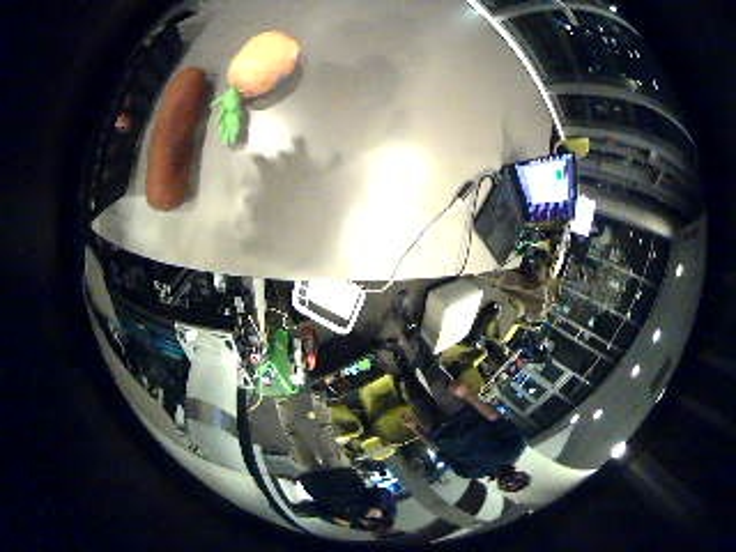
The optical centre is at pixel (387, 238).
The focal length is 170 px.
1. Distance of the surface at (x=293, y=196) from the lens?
258 millimeters.
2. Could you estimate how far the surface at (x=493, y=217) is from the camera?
517 millimeters.
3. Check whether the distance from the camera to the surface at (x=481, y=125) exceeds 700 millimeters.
No.
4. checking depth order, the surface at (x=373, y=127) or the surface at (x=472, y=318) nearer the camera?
The surface at (x=373, y=127).
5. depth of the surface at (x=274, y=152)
224 millimeters.
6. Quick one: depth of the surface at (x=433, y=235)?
430 millimeters.
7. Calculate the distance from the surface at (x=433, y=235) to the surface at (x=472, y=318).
1523 millimeters.
